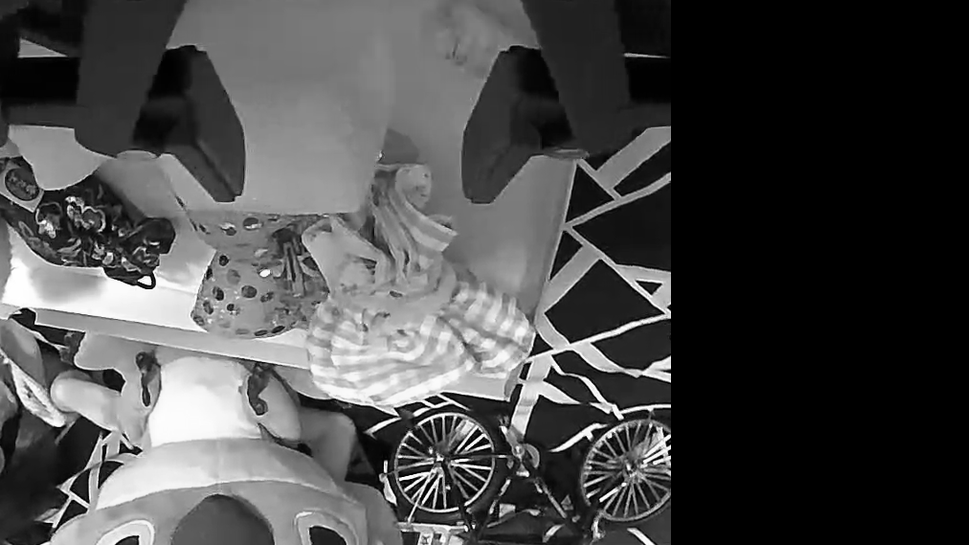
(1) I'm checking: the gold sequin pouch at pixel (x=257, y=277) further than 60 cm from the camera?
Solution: nope
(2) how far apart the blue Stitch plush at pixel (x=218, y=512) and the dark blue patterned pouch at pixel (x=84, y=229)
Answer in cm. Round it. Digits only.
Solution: 14
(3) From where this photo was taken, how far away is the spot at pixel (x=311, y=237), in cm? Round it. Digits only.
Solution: 24
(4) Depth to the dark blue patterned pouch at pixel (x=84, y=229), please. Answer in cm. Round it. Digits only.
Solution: 30
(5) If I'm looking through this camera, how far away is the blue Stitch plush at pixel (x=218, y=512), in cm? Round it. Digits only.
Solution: 32
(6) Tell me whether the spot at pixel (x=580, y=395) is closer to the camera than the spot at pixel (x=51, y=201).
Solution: nope
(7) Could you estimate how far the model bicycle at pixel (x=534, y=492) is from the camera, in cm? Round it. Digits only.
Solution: 39
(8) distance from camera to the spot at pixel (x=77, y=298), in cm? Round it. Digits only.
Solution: 37
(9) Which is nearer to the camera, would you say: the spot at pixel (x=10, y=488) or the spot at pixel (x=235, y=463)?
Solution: spot at pixel (x=235, y=463)
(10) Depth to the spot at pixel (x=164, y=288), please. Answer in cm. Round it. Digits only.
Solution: 35
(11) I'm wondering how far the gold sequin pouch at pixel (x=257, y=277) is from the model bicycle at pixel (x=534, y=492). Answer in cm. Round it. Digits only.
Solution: 22
